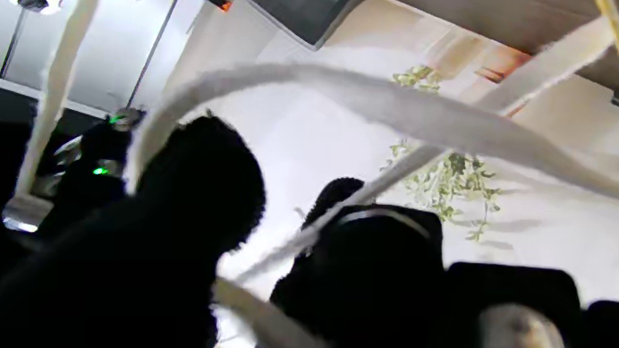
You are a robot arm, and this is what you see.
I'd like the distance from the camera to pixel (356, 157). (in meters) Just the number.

0.618

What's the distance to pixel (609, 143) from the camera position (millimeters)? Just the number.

405

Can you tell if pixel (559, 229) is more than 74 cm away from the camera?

No

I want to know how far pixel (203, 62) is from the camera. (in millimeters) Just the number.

936

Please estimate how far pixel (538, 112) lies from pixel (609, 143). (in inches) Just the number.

3.2

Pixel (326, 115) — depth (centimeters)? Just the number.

69.4

